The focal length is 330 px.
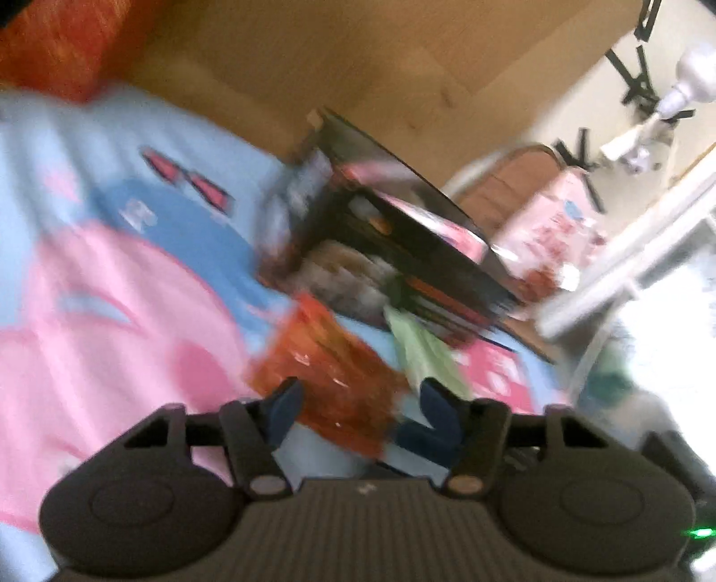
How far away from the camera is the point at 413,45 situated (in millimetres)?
257

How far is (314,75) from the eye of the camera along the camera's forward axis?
275 mm

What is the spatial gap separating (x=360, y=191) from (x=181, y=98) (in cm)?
25.3

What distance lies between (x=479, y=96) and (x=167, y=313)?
0.37 m

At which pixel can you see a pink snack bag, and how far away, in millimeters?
(564, 233), 391 millimeters

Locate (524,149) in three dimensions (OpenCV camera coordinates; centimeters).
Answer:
(21.6, -21.5, 38.1)

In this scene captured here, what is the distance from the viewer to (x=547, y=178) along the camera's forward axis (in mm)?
412

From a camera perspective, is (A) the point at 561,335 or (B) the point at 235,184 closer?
(B) the point at 235,184

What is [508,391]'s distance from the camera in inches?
13.39

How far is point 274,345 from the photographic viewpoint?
0.16m

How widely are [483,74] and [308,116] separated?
7.86 inches

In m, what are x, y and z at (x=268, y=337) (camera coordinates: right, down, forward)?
(-0.051, 0.016, 0.168)

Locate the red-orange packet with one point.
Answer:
(331, 371)

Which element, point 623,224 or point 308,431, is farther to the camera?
point 623,224

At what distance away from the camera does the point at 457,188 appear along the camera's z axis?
433mm

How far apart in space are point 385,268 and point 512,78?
299 mm

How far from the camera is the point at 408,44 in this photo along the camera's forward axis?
0.26 meters

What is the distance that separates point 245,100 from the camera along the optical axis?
274 mm

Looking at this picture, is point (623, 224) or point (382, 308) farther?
point (623, 224)
